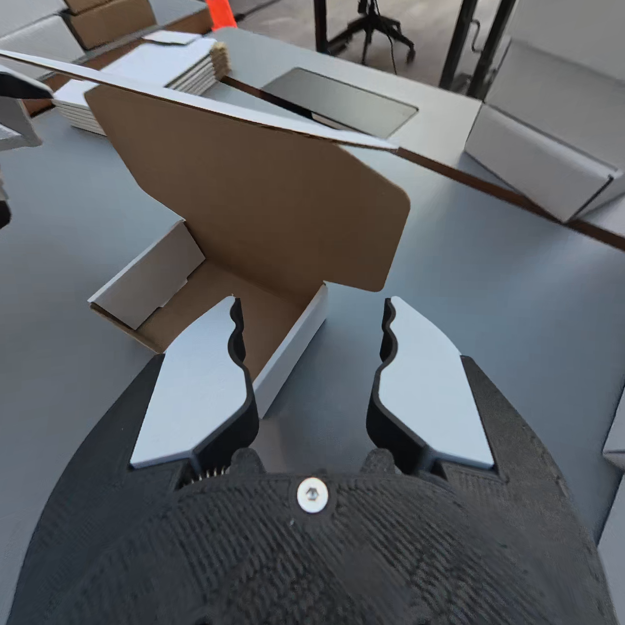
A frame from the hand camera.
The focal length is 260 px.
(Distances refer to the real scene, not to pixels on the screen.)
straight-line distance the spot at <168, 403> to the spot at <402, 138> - 426 millimeters.
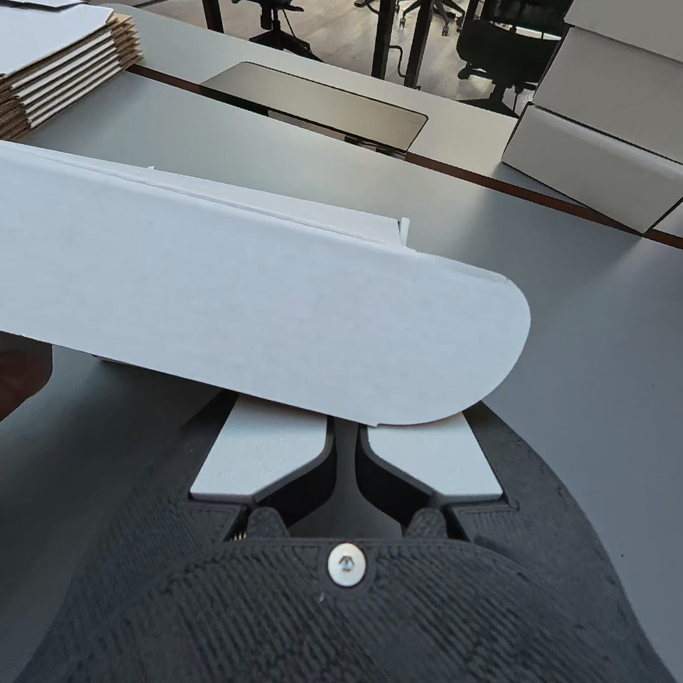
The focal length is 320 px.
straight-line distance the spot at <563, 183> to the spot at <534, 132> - 56 millimeters.
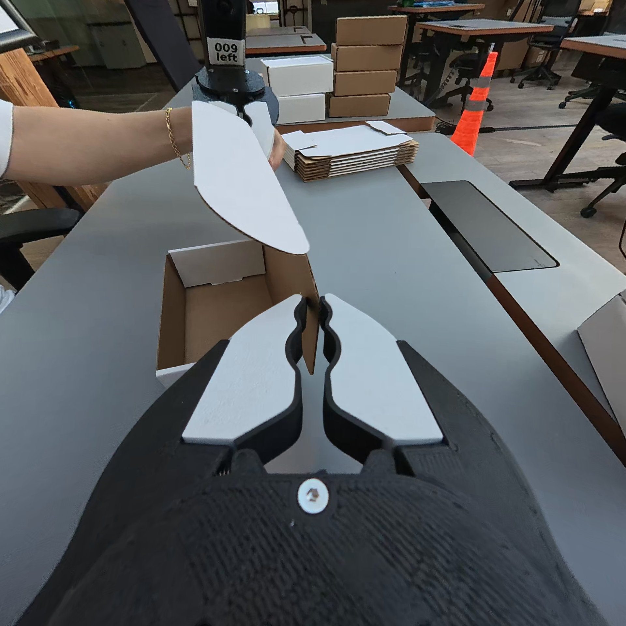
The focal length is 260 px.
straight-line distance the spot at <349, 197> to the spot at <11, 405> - 503 millimeters.
